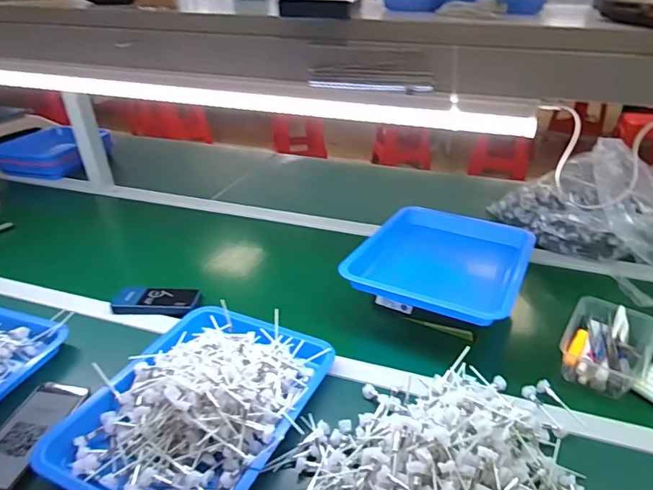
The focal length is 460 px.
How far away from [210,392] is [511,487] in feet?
1.185

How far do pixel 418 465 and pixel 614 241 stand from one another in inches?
27.04

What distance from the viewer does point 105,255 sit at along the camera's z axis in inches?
55.82

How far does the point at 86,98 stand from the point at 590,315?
1.245m

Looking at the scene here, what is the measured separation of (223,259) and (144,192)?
26.76 inches

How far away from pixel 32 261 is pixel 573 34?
1.262 m

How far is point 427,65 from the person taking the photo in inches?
18.44

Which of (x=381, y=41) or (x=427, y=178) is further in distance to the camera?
(x=427, y=178)

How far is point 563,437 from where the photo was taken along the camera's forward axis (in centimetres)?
55.2

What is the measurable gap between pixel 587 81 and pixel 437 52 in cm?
14.3

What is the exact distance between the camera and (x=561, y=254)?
963mm

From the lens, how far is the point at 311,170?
1441 mm

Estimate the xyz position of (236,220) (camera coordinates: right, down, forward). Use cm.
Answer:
(-37.0, -9.3, 194.2)

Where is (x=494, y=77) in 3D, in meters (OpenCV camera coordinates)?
(0.163, -0.159, 0.455)

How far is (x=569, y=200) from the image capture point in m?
0.925

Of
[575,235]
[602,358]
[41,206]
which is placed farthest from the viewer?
[41,206]

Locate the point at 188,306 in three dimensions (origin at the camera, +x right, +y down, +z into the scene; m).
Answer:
(-0.237, 0.111, 0.796)

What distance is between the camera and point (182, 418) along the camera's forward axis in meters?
0.536

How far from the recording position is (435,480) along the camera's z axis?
0.442 m

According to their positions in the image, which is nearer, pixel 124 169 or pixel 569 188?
pixel 569 188

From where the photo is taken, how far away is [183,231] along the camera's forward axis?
5.626 feet

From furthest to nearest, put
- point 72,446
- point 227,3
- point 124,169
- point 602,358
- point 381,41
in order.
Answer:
point 124,169 > point 227,3 > point 602,358 > point 72,446 > point 381,41

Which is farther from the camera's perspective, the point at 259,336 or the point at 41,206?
the point at 41,206
